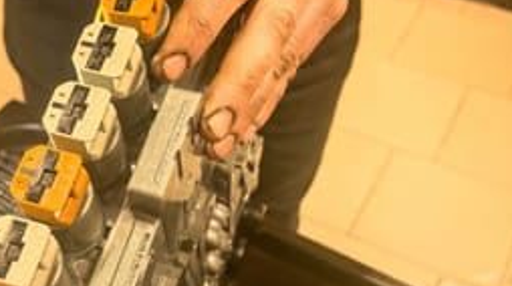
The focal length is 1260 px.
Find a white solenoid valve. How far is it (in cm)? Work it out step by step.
Location: (87, 129)
Edge pixels: (61, 85), (117, 180)
Size in pixels = √((117 - 61)² + (180 - 85)²) = 110 px
Real size ≈ 4.8 cm
Distance from the camera = focal length · real size / size in pixels = 1260 · 4.8 / 110 = 55.0 cm
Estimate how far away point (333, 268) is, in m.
0.687
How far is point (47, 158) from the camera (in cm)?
55.0
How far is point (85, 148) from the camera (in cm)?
54.7
